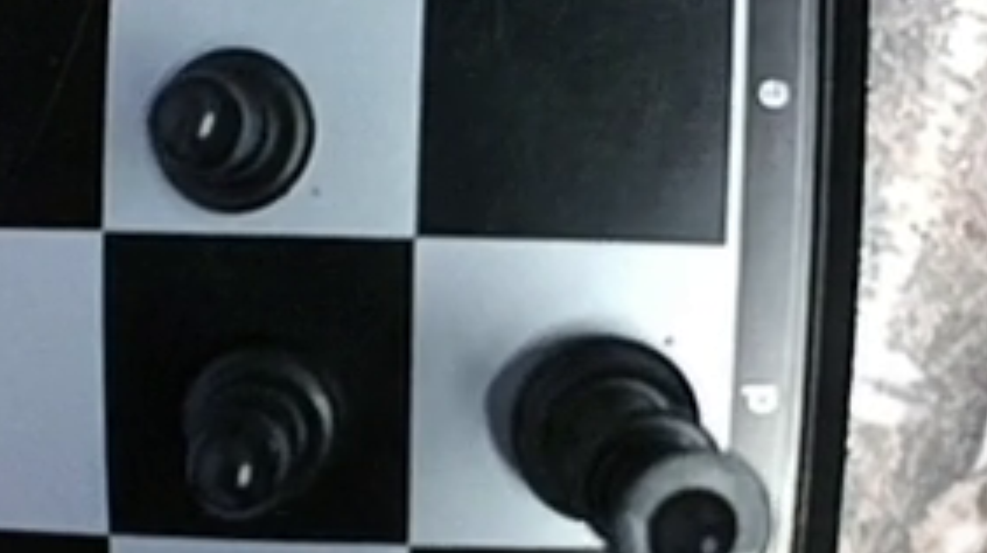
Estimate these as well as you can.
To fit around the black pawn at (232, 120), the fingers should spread 1.5 cm.
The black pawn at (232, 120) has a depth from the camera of 10.4 cm.
